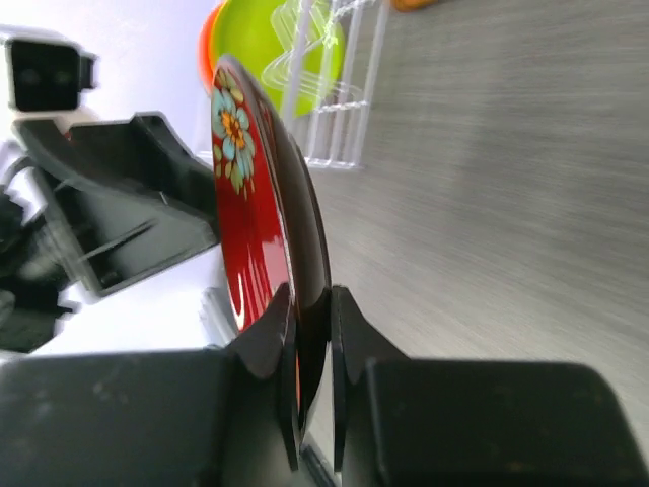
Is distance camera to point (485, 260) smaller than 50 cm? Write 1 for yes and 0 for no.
1
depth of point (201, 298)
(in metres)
Point (201, 298) sits about 0.897 m away.
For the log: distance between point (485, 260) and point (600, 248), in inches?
Close to 3.1 in.
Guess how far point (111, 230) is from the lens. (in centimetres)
Depth: 21.3 cm.
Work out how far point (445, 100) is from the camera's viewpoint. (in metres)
0.334 m from the camera.
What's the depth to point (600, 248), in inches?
I'd say 8.8 in.
